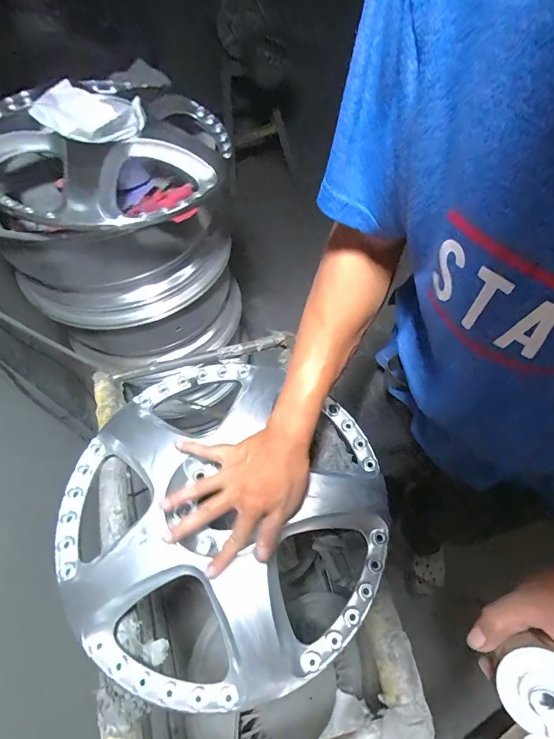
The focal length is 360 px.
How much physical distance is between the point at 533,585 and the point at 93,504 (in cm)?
51.2

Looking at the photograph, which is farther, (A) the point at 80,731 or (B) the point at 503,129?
(A) the point at 80,731

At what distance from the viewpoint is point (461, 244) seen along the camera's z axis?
0.238m

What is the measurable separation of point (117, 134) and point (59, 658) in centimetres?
92.4

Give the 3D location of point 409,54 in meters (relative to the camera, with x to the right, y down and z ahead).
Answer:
(0.075, -0.176, 0.216)

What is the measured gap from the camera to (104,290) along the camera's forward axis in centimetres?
73.9

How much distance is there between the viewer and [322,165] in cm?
195.5

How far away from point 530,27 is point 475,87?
0.097ft

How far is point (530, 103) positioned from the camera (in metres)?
0.176

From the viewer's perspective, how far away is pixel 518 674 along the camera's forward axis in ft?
0.771

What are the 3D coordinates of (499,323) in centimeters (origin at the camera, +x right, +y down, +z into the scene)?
(15.0, -3.0, 24.2)

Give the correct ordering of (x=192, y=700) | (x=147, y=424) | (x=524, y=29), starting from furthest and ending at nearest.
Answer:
(x=147, y=424) → (x=192, y=700) → (x=524, y=29)

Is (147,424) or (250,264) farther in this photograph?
(250,264)

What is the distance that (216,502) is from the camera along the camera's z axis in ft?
1.361

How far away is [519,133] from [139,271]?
2.200 ft

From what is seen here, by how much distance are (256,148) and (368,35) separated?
5.365ft

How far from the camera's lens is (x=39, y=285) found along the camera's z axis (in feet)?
2.418

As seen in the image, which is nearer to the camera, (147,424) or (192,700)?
(192,700)

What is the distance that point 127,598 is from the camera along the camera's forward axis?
401mm

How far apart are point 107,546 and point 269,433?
27.6 cm

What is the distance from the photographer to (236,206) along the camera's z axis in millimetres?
1681

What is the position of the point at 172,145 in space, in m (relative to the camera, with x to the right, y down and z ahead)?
(-0.169, -0.359, 0.622)

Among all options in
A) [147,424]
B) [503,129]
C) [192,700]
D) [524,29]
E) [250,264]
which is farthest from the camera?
[250,264]
